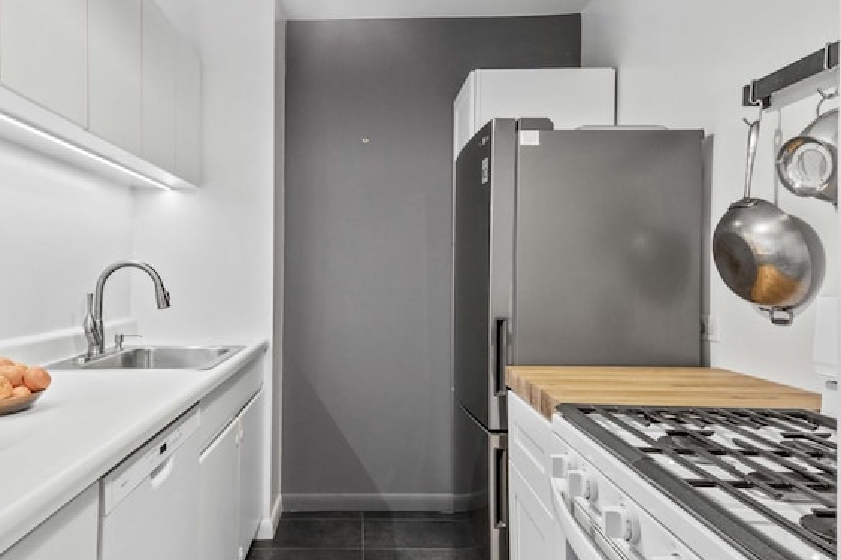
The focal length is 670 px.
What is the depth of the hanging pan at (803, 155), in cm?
157.7
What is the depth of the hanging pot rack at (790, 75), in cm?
165.2
